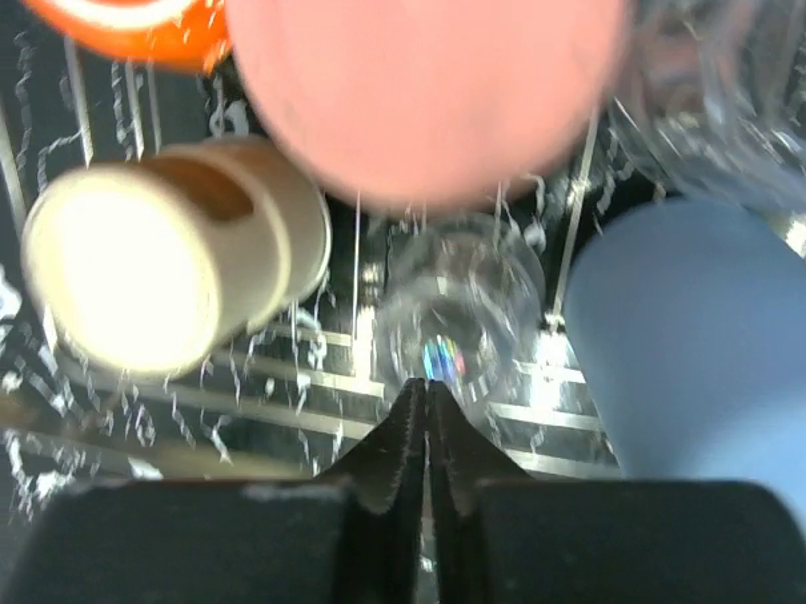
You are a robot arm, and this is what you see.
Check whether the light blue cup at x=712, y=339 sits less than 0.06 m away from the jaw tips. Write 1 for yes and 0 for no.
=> 0
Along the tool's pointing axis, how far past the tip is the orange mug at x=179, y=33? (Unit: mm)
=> Approx. 54 mm.
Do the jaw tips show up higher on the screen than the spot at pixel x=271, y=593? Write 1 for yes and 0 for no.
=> 1.
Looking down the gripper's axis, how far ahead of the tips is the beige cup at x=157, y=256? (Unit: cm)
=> Approx. 2.9 cm.
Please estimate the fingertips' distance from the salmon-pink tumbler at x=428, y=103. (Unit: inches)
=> Approx. 3.5 in.
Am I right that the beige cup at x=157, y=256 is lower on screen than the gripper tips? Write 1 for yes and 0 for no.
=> 0.
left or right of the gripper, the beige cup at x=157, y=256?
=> Left.
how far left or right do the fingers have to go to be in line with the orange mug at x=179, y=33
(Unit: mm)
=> 59 mm left.
